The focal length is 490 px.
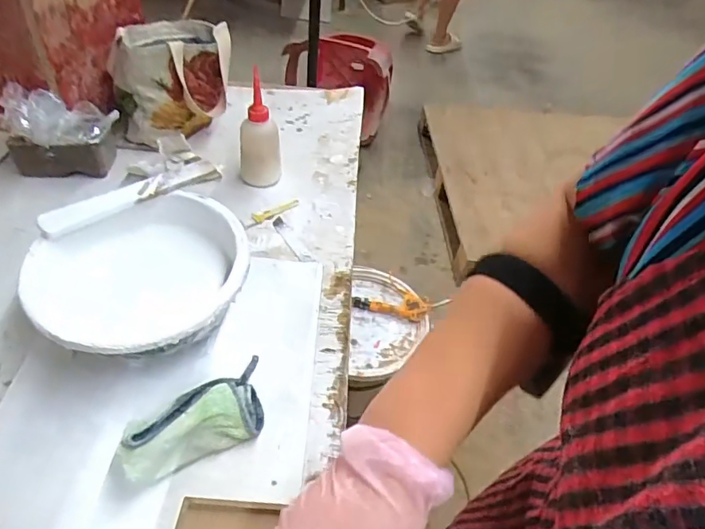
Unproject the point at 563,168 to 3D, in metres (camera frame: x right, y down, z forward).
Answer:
(0.813, -0.369, 1.875)

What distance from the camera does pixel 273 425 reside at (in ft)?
1.574

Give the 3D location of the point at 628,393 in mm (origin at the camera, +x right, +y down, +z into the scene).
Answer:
(111, 52, 197)

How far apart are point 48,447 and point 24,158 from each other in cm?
45.3

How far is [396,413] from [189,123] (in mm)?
678

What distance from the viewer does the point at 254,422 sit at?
0.465m

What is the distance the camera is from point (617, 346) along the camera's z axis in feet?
0.703

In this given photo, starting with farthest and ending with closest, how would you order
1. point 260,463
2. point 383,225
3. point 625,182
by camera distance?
point 383,225 → point 260,463 → point 625,182

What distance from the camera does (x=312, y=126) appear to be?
0.895 m

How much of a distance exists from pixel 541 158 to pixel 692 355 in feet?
6.145

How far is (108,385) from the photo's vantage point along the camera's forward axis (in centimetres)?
49.8

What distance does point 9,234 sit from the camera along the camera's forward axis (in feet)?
2.066

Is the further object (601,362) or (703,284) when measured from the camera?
(601,362)

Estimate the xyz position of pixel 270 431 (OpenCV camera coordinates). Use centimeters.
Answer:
(-8.0, 16.2, 47.4)

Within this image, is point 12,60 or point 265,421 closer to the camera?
point 265,421

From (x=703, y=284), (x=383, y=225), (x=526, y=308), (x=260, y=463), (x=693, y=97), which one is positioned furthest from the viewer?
(x=383, y=225)

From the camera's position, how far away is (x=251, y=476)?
446 millimetres

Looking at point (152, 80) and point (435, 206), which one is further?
point (435, 206)

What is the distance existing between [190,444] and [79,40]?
0.631m

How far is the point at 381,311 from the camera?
1.093 metres

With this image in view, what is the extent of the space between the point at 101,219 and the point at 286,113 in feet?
1.583

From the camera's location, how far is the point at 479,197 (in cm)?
169.4

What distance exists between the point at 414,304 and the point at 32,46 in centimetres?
81.1
